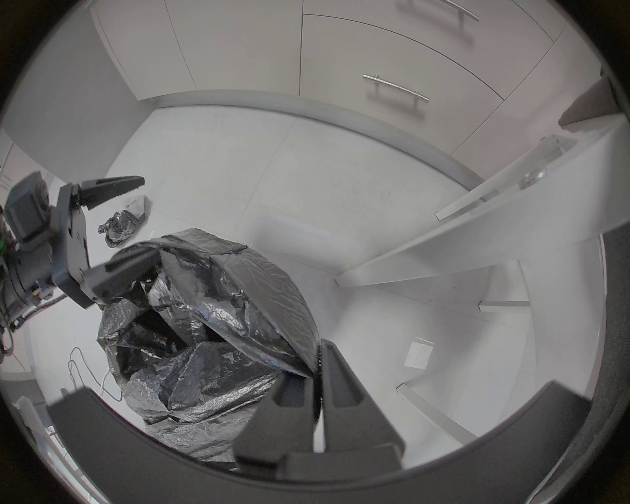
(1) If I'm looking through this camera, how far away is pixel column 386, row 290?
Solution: 38 cm
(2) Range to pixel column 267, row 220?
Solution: 39 cm
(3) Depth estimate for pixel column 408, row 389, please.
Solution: 33 cm
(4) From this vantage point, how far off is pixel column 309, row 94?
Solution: 34 cm
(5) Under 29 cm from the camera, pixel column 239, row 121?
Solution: no
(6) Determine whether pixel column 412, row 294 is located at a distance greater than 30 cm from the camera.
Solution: yes
